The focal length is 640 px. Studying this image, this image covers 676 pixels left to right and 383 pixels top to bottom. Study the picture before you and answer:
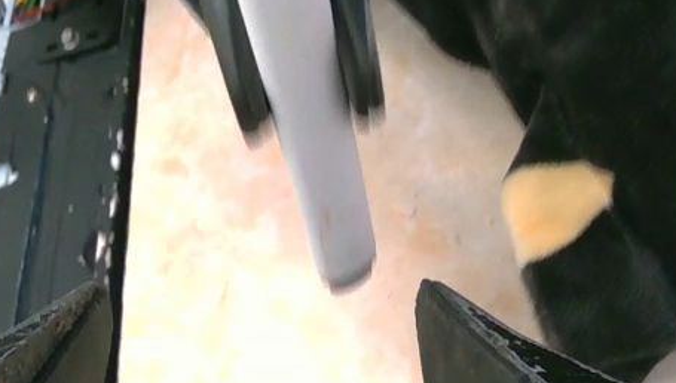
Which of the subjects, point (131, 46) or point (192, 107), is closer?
point (192, 107)

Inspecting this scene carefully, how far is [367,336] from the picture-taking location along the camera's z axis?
31.6 cm

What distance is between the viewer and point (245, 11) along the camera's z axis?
0.093 metres

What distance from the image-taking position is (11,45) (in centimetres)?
48.8

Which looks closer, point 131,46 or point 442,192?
point 442,192

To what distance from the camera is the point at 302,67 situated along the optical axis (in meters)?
0.098

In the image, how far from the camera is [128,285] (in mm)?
368

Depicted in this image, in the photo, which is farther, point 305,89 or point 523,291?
point 523,291

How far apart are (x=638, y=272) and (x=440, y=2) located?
15.4cm

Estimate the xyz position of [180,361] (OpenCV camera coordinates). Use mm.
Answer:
(-85, 91, 337)

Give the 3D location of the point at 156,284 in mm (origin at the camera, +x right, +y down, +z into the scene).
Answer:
(-105, 54, 362)

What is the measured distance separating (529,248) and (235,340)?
0.508 ft

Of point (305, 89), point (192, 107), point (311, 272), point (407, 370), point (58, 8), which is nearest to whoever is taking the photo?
point (305, 89)

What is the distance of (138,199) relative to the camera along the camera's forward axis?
393mm

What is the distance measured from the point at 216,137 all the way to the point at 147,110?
62mm

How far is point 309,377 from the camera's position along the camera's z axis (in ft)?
1.031

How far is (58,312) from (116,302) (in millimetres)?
265

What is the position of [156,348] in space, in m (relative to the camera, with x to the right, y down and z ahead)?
(-0.100, 0.086, 0.344)

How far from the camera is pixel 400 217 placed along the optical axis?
0.340 m

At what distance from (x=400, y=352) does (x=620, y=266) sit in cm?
10.6

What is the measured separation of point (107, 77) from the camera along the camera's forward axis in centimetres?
44.6

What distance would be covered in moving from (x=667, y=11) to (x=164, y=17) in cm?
34.7

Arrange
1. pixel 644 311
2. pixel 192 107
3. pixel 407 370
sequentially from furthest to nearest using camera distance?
pixel 192 107 > pixel 407 370 > pixel 644 311
